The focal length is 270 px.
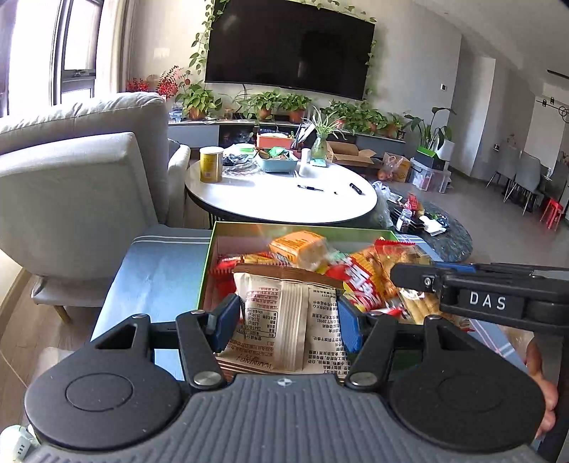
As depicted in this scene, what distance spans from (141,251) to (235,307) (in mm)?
328

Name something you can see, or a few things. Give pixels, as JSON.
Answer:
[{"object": "cream packet", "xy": [281, 313]}]

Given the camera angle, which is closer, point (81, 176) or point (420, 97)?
point (81, 176)

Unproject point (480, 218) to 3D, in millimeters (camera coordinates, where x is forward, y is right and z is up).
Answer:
(2290, 2093, 226)

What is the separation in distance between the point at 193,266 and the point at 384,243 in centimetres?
27.2

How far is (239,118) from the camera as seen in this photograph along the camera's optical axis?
7.273 feet

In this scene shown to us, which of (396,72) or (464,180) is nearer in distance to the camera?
(396,72)

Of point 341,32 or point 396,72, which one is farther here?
point 396,72

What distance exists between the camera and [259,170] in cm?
105.0

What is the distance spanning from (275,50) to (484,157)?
141.18 inches

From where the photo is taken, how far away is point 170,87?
185.8 centimetres

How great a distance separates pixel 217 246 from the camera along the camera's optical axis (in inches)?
14.87

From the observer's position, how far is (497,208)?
2687 millimetres

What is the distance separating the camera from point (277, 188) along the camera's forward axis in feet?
3.02

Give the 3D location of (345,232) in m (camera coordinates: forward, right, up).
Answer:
(0.392, 0.091, 0.011)

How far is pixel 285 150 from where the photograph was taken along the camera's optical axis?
45.29 inches

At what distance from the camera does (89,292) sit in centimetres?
66.4

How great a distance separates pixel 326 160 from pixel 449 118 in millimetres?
3057
